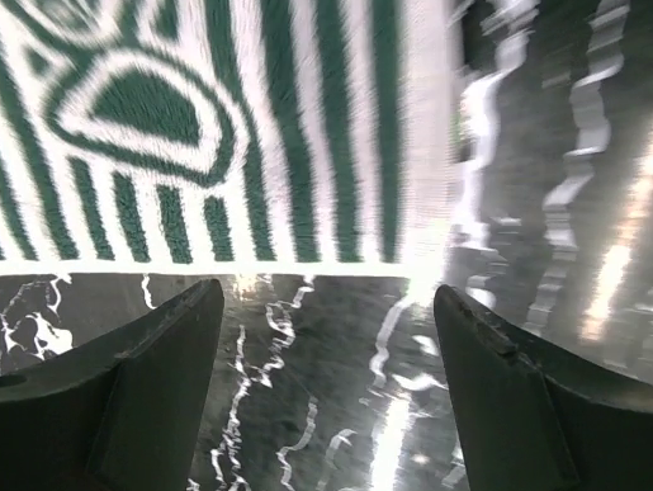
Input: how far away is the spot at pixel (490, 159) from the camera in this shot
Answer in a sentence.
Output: Relative to the camera, the spot at pixel (490, 159) sits at a depth of 17 centimetres.
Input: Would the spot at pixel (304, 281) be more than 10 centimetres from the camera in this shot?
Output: Yes
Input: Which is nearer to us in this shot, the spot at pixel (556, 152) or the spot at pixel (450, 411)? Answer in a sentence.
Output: In this photo, of the spot at pixel (556, 152) and the spot at pixel (450, 411), the one closer to the camera is the spot at pixel (556, 152).
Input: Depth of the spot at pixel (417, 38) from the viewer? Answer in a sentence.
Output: The range from the camera to the spot at pixel (417, 38) is 15 centimetres.
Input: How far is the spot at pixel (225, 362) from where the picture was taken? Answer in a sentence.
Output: In camera coordinates, the spot at pixel (225, 362) has a depth of 22 centimetres.
